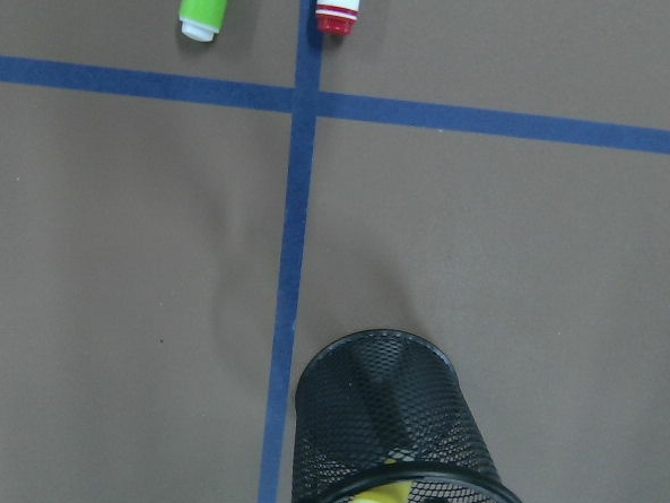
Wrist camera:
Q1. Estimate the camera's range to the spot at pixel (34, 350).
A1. 24.7 cm.

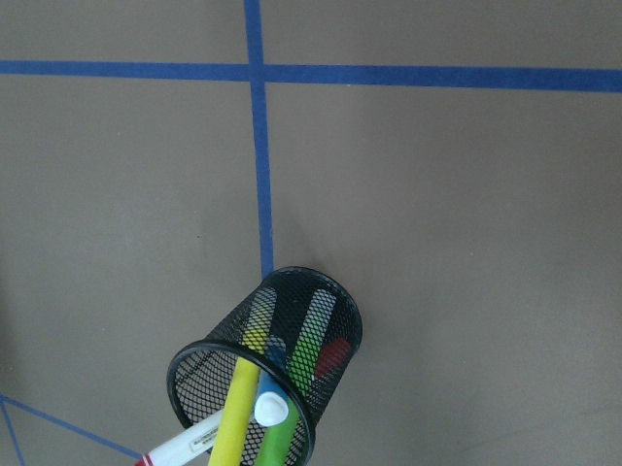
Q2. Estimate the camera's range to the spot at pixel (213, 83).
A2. 28.0 cm.

